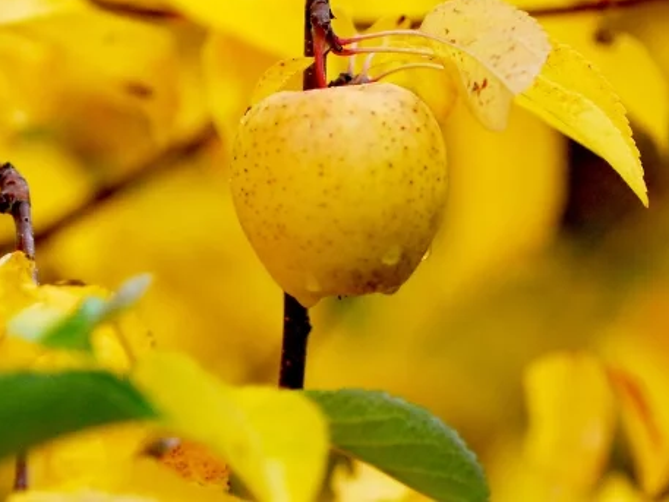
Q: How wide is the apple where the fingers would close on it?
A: 2.6 in.
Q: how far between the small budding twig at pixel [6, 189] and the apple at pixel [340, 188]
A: 5.2 in.
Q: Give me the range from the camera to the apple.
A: 21.8 in.
